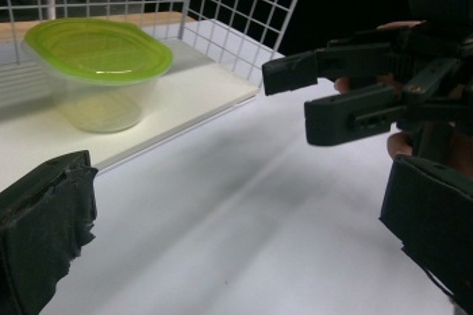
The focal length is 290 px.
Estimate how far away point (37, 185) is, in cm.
6.6
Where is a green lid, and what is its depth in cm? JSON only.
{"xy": [97, 50], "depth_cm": 23.6}
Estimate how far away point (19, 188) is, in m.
0.065
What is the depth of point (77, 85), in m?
0.207
